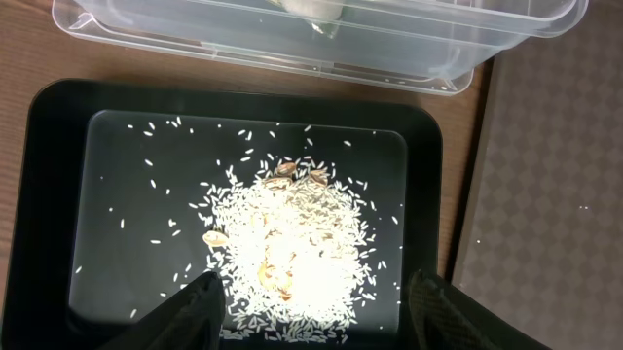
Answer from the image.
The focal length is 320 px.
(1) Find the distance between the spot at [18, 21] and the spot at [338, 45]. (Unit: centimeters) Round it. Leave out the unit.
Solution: 25
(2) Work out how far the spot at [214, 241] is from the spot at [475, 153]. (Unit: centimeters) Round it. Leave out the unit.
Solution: 22
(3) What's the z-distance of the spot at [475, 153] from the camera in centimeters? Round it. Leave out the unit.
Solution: 25
